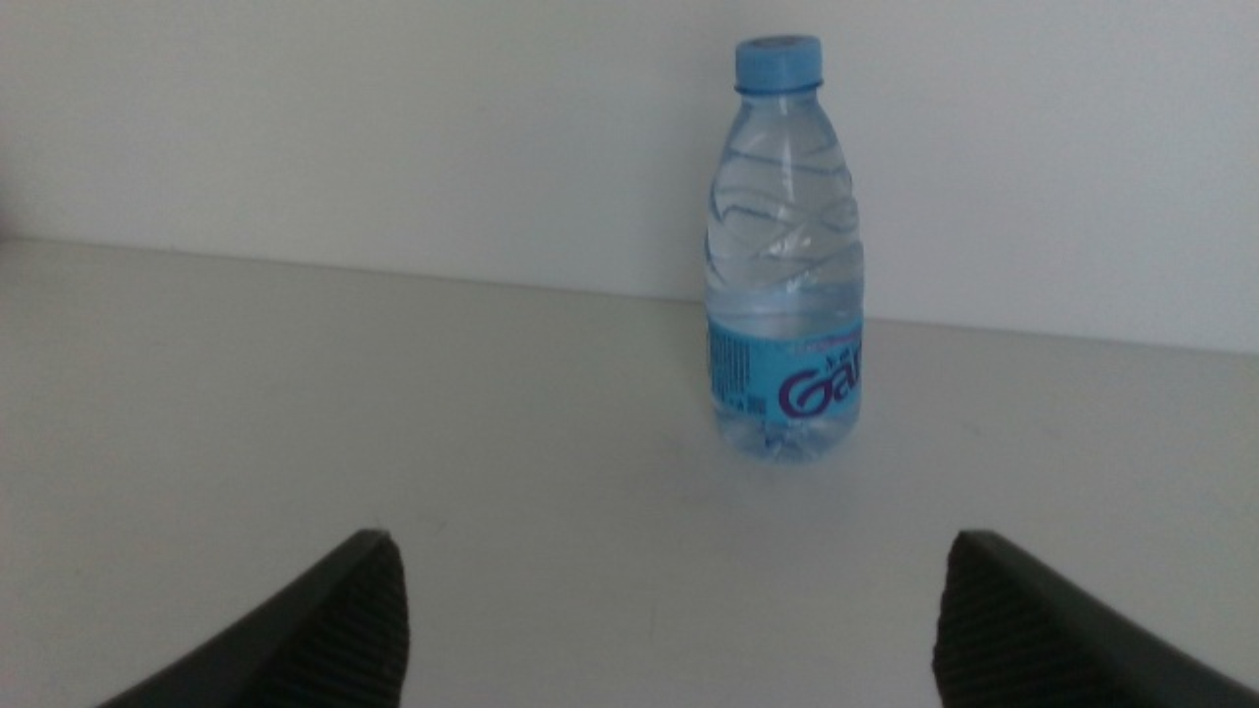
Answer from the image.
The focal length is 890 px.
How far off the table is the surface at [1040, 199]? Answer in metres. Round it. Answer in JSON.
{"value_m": 0.07}
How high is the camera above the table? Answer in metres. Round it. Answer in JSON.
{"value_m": 0.22}
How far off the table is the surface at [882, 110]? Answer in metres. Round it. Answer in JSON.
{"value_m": 0.12}
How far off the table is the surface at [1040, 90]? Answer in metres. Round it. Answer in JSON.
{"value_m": 0.12}
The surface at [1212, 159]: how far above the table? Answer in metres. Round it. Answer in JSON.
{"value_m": 0.09}
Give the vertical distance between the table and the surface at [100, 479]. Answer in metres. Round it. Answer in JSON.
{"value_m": 0.00}
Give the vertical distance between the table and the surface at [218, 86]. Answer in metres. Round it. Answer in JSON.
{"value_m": 0.14}
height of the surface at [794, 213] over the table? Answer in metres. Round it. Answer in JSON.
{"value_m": 0.11}
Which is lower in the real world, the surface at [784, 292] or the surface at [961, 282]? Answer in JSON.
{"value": "surface at [961, 282]"}
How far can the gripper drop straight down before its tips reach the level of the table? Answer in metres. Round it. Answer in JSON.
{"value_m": 0.13}
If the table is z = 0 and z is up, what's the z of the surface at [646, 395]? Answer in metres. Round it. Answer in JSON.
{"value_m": 0.00}
